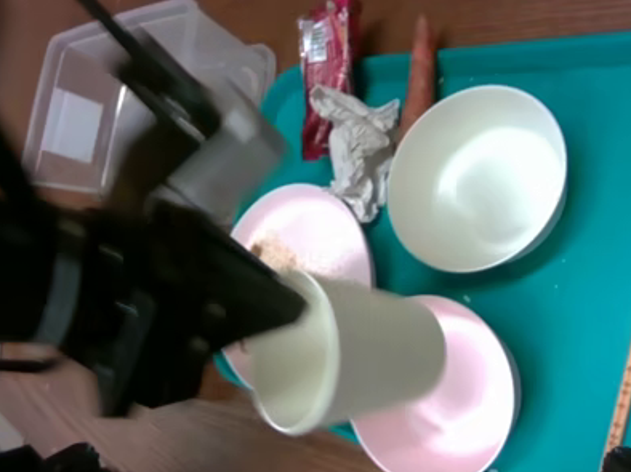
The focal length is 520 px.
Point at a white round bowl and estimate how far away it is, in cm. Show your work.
Pixel: (479, 162)
Edge pixels: (477, 87), (477, 269)
Span in the image = 269 - 87 = 182 px
Physical span ≈ 11.5 cm
Distance from the camera = focal length · physical span / span in the image = 520 · 11.5 / 182 = 32.9 cm
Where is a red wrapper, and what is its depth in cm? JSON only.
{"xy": [327, 26], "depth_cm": 43.2}
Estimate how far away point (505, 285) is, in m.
0.350
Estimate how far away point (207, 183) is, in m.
0.202
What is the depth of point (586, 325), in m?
0.315
